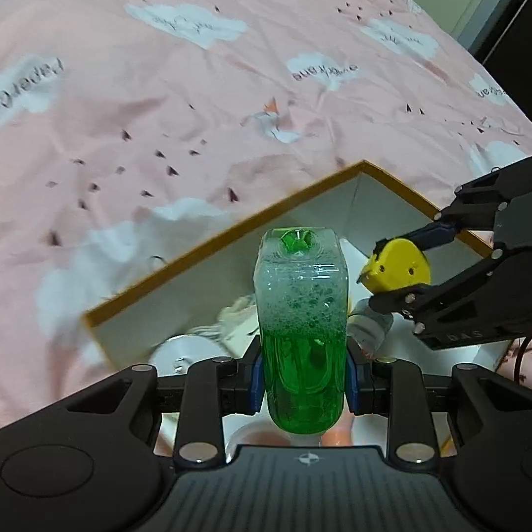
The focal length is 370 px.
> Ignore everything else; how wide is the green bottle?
Approx. 27 mm.
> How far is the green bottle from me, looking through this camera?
Approx. 113 mm.
